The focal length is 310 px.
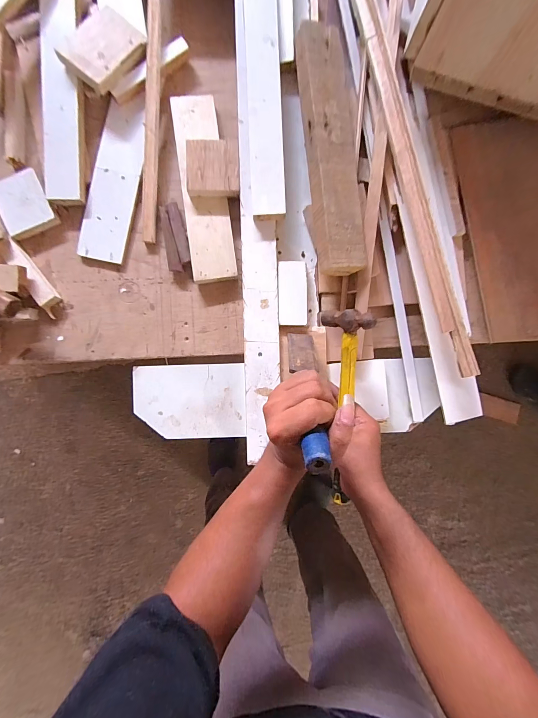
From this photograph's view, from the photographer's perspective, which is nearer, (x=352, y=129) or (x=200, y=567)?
(x=200, y=567)

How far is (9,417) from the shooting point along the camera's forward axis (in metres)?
1.19

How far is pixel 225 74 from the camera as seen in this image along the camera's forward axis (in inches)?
20.29

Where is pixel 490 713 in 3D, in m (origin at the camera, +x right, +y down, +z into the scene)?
(0.199, 0.317, 0.277)

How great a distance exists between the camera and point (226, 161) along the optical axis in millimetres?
478

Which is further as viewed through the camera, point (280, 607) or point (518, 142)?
point (280, 607)

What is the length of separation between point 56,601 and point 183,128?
159.4 centimetres

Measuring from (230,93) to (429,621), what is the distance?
77.5cm

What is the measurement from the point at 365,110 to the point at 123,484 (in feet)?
4.35

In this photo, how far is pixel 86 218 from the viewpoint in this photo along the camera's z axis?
500 mm

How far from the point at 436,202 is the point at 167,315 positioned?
1.505 ft

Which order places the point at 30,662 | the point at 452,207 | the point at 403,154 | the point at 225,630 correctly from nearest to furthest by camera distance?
the point at 225,630 → the point at 403,154 → the point at 452,207 → the point at 30,662

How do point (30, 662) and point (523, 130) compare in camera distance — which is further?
point (30, 662)

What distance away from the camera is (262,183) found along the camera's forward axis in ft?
1.50

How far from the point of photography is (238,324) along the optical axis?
20.03 inches

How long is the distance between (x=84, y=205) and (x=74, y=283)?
0.13m

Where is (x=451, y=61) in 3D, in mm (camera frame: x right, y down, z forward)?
(249, -404, 422)

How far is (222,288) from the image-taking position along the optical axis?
1.668 ft

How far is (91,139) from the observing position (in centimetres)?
51.4

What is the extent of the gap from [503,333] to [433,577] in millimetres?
371

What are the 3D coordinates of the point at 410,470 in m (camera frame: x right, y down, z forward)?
(0.561, 0.441, 1.226)

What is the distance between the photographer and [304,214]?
480mm

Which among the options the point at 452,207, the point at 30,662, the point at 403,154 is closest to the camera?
the point at 403,154
